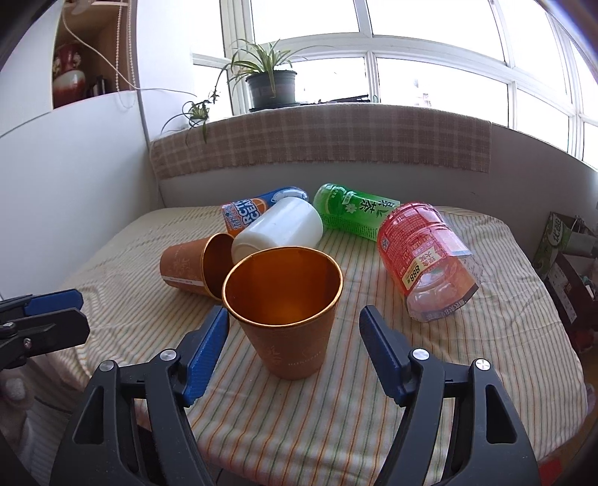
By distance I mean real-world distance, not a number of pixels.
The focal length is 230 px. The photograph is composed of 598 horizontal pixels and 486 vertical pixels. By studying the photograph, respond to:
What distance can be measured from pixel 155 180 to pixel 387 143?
2.235ft

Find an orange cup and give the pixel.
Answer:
(287, 314)

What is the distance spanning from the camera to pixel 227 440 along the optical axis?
0.113m

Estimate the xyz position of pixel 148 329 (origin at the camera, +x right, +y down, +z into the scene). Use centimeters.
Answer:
(-16.3, 8.9, 20.8)

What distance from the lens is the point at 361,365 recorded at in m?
0.161

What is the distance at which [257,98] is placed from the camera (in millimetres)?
528

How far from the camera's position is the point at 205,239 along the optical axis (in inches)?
8.58

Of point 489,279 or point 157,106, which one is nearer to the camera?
point 489,279

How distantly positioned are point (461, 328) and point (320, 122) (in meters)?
0.451

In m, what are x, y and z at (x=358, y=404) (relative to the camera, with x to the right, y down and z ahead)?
(0.045, 0.111, 0.133)

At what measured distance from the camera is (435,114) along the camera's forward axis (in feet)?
1.159

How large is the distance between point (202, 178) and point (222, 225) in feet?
0.891

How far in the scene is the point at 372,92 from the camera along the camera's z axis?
0.930 m

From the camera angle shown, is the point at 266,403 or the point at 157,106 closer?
the point at 266,403

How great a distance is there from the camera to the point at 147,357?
17.5cm

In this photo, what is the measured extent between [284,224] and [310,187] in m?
0.317

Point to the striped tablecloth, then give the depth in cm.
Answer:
(336, 396), 14.1 cm

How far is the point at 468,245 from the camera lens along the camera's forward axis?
259 mm
